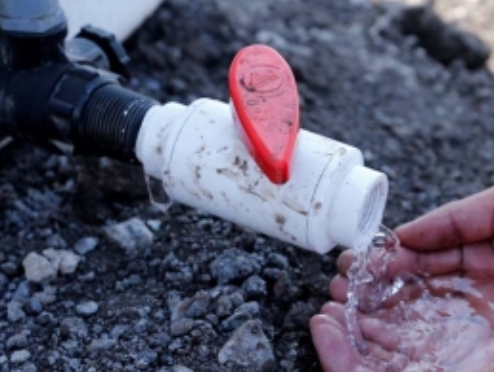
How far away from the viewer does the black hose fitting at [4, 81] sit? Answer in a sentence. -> The camera sees the black hose fitting at [4, 81] at a depth of 73.6 cm.
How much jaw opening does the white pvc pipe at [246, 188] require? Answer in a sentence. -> Measured across, the white pvc pipe at [246, 188] comes to 4.8 cm.
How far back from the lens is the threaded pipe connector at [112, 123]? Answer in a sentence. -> In camera coordinates, the threaded pipe connector at [112, 123] has a depth of 71.8 cm.
